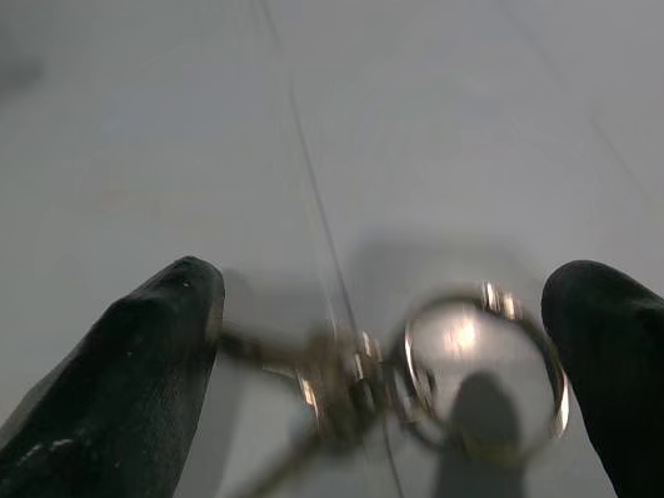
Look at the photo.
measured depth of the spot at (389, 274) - 5.1 in
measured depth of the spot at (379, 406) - 4.3 in
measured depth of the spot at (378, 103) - 6.7 in
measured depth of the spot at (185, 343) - 3.1 in
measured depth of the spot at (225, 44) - 7.0 in
